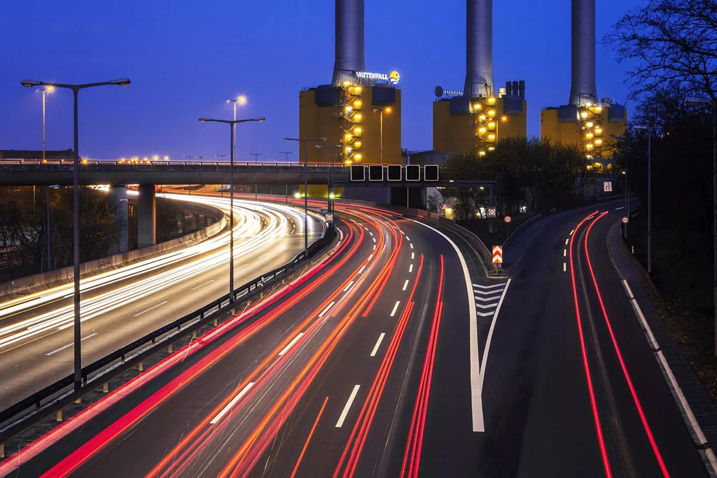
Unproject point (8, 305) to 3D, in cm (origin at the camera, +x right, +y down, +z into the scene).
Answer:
(-1753, 331, 3550)

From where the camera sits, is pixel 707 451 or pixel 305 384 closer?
pixel 707 451

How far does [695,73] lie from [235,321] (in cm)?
2016

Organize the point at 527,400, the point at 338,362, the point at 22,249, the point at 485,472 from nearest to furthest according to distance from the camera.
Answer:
1. the point at 485,472
2. the point at 527,400
3. the point at 338,362
4. the point at 22,249

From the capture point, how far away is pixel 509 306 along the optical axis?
110 ft

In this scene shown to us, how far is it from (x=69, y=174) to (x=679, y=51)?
51.1 meters

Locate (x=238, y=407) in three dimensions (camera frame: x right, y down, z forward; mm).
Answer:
(-3090, 4321, 18219)

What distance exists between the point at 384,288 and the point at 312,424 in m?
22.3

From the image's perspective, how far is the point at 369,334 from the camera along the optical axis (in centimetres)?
2772

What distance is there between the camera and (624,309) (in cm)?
3212

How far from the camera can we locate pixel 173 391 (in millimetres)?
19750

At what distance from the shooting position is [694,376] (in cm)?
2088

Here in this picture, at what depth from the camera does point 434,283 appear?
132 feet

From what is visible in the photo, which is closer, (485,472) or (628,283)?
(485,472)

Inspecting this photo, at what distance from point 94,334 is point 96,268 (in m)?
18.9

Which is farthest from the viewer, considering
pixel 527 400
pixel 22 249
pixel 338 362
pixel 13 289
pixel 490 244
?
pixel 22 249

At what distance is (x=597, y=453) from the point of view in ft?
49.6

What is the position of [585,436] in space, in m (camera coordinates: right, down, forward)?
(5.18, 4.51, 16.17)

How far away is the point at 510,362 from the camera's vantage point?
23.2 metres

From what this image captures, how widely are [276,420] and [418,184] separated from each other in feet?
160

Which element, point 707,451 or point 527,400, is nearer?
point 707,451

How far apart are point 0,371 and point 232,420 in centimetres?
1073

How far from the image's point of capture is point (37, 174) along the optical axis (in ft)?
187
